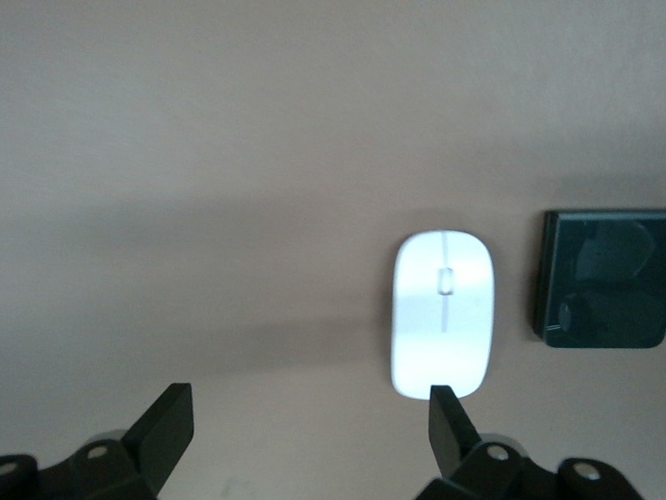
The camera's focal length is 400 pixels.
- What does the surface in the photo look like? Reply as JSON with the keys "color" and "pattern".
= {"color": "greyish beige", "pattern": "plain"}
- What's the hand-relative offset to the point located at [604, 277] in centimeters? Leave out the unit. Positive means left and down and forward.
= -16.7, -4.2, 7.4
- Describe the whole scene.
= A white computer mouse lies on a plain, greyish-beige surface, with a dark, glossy object to its right that is partly cut off by the edge of the photo. The two black fingers of a gripper reach in from the bottom, and soft shadows fall across the surface.
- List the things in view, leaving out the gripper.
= White computer mouse, dark glossy box-like object
